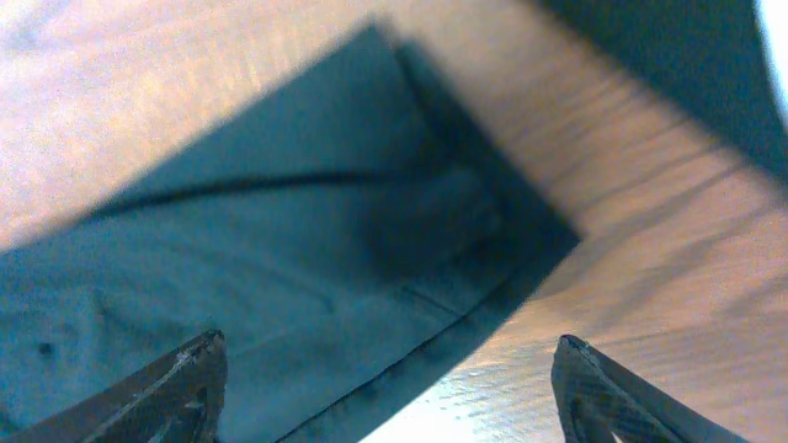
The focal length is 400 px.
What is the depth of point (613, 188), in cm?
16.7
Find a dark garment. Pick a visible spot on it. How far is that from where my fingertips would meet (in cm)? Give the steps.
Where the fingertips would meet: at (389, 366), depth ≈ 9.5 cm
Dark garment: at (333, 227), depth ≈ 19.1 cm
Ahead = object depth − fingertip depth = 19.1 − 9.5 = 9.6 cm
Right of the fingertips ≈ -2.7 cm
Down from the fingertips ≈ -3.1 cm
Straight-line distance = √(ahead² + right² + down²) = √(9.6² + (-2.7)² + (-3.1)²) = 10.4 cm
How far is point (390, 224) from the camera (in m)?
0.185
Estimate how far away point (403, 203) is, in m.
0.186
